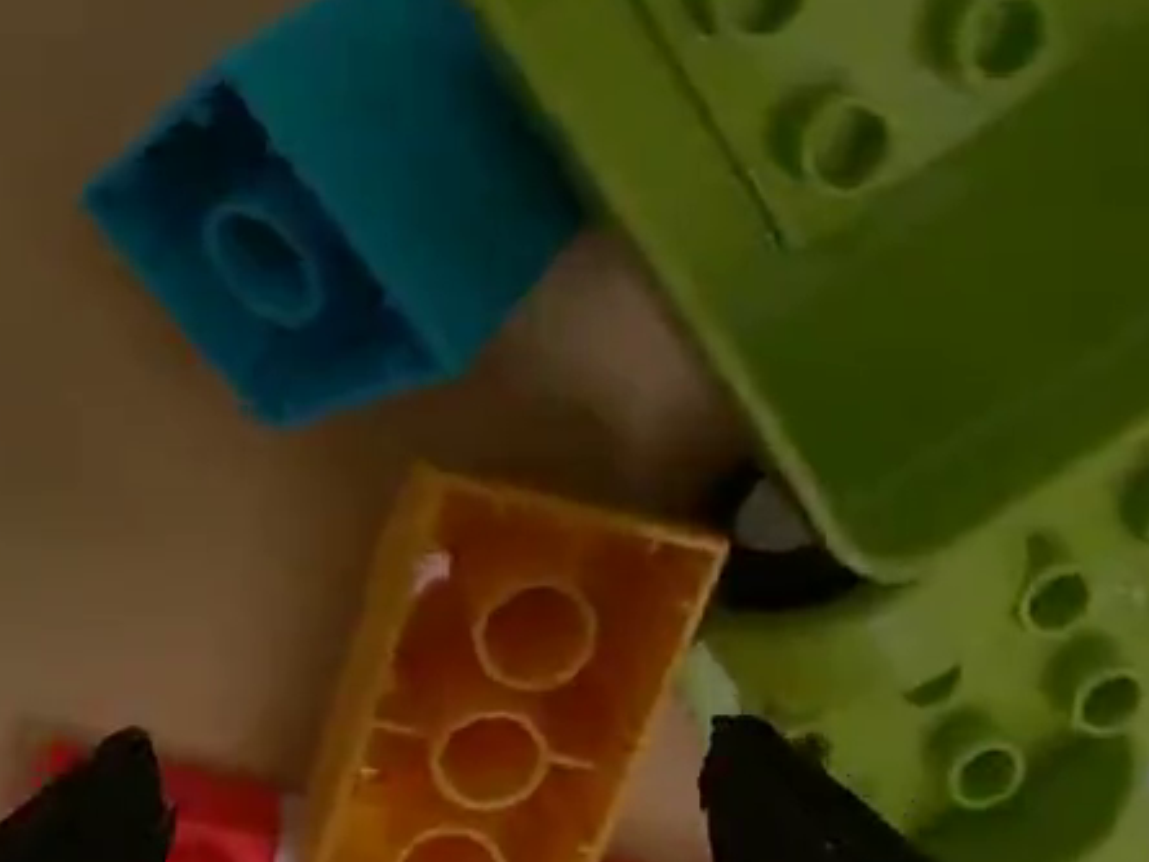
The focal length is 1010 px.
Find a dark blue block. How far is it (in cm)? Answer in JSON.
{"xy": [347, 205], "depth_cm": 8.3}
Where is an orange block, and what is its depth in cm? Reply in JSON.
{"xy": [530, 623], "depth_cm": 11.0}
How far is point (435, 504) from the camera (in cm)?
10.5
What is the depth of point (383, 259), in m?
0.084
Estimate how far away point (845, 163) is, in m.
0.095
